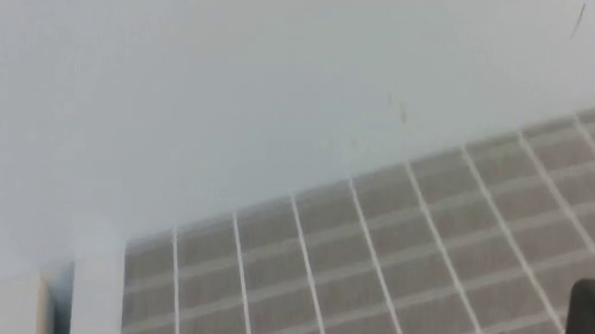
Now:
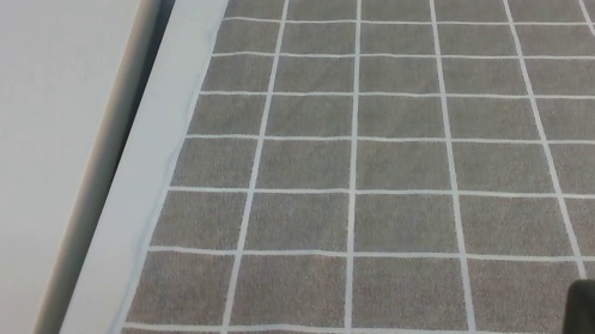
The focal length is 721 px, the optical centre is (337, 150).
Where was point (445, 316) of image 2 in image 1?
out of view
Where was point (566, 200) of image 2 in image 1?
out of view
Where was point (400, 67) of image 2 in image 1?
out of view
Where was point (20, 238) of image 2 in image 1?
out of view
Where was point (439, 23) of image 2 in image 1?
[325, 317]
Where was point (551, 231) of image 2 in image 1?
out of view
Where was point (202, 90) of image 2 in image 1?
out of view
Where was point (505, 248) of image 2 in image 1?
out of view
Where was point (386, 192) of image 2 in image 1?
out of view
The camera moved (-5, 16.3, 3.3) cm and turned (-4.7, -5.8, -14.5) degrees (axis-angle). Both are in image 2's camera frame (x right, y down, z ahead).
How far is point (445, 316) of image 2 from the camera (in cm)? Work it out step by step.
Same point in image 1: out of view, so can't triangulate
Depth ≈ 30.2 cm
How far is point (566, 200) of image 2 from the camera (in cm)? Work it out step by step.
Same point in image 1: out of view, so can't triangulate
Depth ≈ 35.4 cm
